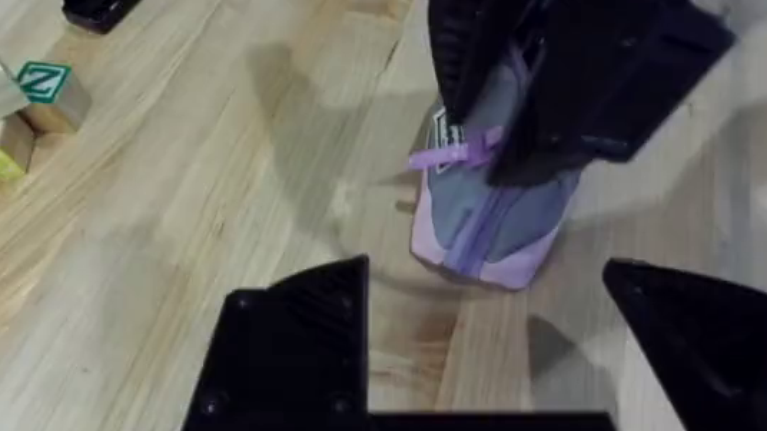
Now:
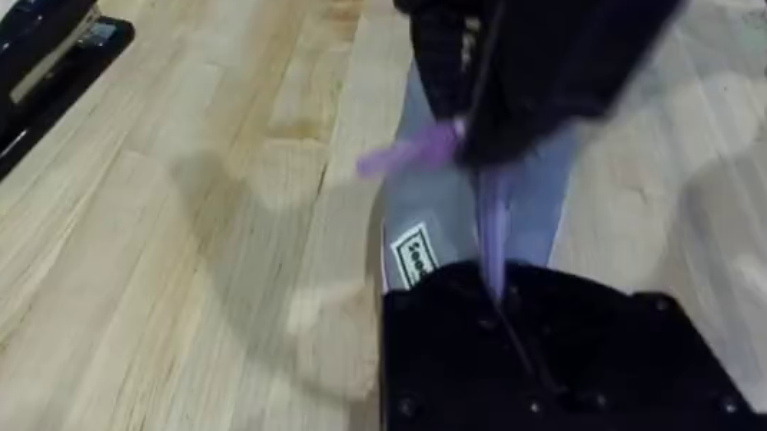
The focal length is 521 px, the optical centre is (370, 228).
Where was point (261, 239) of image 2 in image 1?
[331, 99]
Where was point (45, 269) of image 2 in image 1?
[154, 97]
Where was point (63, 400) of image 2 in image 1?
[165, 197]
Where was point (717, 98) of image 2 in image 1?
out of view
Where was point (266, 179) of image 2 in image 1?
[343, 48]
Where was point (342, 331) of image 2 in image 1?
[389, 183]
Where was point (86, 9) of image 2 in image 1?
out of view
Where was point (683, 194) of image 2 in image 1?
[731, 116]
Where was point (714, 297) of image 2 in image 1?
[730, 210]
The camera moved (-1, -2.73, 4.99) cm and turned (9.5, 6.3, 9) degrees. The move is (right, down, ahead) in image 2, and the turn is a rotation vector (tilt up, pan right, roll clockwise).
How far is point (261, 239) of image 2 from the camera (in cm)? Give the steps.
Match in image 1: (331, 99)
Lens distortion: small
With the camera's turn undone = (331, 99) rotated by (-9.5, -6.3, -9) degrees = (262, 198)
Parallax in y = 198 - 239 = -41 px
Pixels from centre = 198 - 228 = -30 px
Depth = (focal length * move down - pixels from centre * move ahead) / parallax = (521 * (-2.73) - (-30) * 4.99) / (-41) = (-1422.33 - (-149.7)) / (-41) = -1272.63 / (-41) = 31.0 cm
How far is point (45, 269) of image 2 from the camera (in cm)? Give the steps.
Match in image 1: (154, 97)
Lens distortion: small
With the camera's turn undone = (154, 97) rotated by (-9.5, -6.3, -9) degrees = (77, 222)
Parallax in y = 222 - 269 = -47 px
Pixels from centre = 222 - 228 = -6 px
Depth = (focal length * move down - pixels from centre * move ahead) / parallax = (521 * (-2.73) - (-6) * 4.99) / (-47) = (-1422.33 - (-29.94)) / (-47) = -1392.39 / (-47) = 29.6 cm
